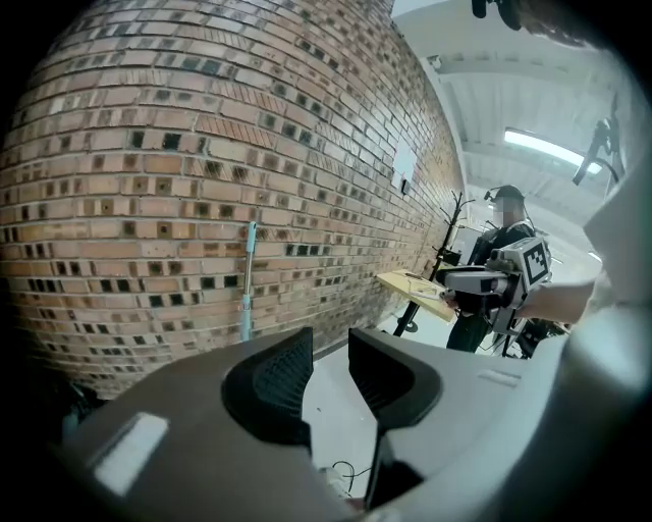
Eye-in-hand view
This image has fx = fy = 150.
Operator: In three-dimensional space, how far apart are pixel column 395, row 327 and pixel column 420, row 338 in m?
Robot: 0.37 metres
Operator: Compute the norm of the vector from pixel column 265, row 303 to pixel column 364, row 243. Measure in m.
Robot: 0.63 metres
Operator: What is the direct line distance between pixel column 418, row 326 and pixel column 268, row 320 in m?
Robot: 2.11 metres
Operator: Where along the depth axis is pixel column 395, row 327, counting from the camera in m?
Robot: 1.80 metres
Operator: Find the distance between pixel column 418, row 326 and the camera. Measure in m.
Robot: 1.90 metres
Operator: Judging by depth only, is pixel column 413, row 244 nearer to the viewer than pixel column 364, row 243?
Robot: no
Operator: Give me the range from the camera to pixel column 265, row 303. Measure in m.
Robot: 0.63 metres
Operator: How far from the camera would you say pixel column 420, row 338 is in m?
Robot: 1.69 metres
